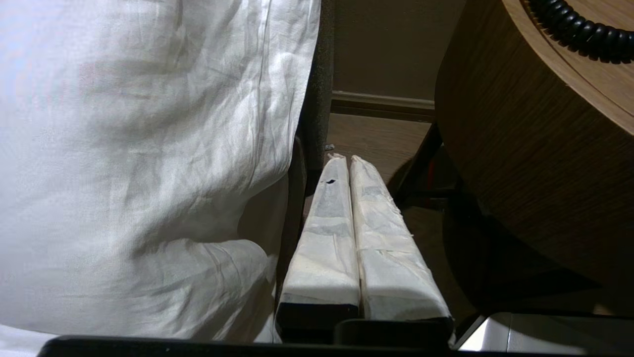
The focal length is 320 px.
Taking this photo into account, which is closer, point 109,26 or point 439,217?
point 109,26

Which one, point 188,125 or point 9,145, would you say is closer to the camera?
point 9,145

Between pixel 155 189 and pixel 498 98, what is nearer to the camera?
pixel 155 189

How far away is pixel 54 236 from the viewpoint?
12.9 cm

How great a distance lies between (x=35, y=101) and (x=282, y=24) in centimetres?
15.9

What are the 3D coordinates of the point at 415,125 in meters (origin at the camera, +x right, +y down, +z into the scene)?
(0.240, -0.144, 0.807)

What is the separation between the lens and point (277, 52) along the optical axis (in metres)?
0.236

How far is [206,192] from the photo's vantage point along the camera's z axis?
0.566ft

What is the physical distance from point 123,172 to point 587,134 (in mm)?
259

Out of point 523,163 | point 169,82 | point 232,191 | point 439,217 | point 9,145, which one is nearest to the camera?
point 9,145

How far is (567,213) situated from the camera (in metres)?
0.246

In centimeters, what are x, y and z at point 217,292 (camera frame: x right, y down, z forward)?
(-5.9, 6.3, 18.8)

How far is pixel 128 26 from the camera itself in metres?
0.145

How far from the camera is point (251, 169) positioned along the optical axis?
209 millimetres

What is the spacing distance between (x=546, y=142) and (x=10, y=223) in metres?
0.300

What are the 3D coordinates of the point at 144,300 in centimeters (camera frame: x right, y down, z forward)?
(-8.1, 5.4, 15.0)

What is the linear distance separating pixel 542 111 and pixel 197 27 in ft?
0.740

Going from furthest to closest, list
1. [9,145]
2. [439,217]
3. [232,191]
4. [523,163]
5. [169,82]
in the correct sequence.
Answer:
[439,217] → [523,163] → [232,191] → [169,82] → [9,145]

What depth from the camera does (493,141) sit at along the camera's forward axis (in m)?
0.273

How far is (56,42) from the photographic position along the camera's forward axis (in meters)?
0.131

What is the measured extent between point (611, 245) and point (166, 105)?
31.6 centimetres

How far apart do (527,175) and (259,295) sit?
0.235m

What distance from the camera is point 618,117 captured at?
18.7 cm
